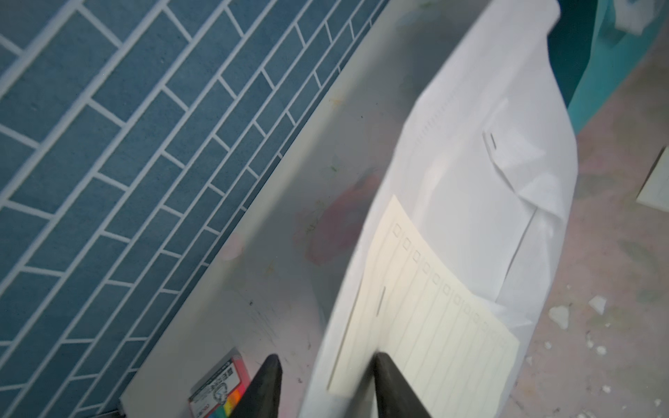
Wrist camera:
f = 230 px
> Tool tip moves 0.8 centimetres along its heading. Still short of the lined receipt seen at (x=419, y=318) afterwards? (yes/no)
yes
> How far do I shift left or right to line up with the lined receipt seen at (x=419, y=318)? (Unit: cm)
4.4 centimetres to the right
